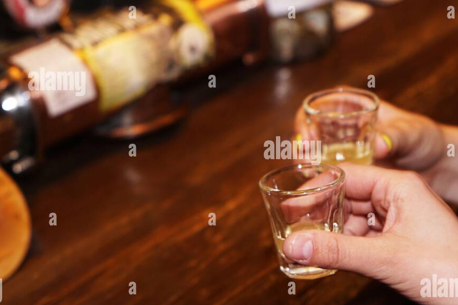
Looking at this photo, what's the depth of the clear shot glass with yellow liquid at x=303, y=208?
Options: 14 inches | 23 inches | 8 inches | 37 inches
23 inches
Does the clear shot glass with yellow liquid at x=303, y=208 fit in 1 inch of space side to side?
Options: No | Yes
No
